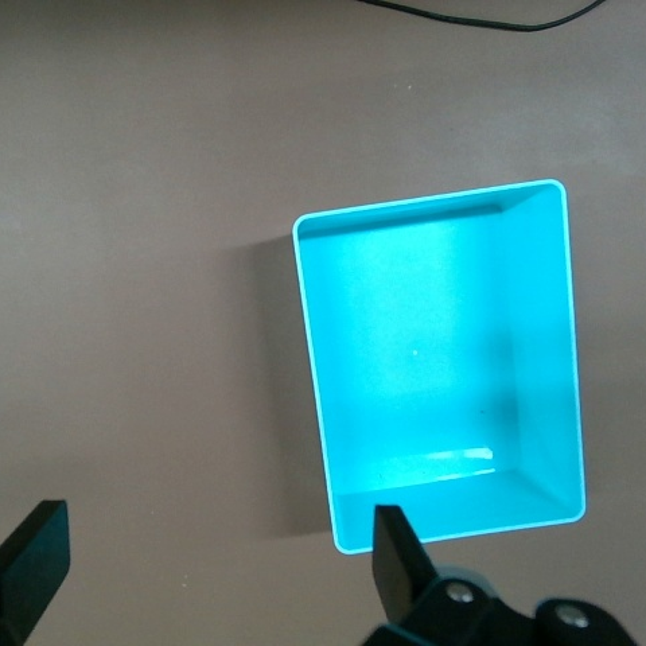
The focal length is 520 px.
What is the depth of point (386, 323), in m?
0.575
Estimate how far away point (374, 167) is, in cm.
55.6
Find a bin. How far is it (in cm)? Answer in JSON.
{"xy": [440, 350], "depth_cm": 58.0}
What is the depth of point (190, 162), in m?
0.554
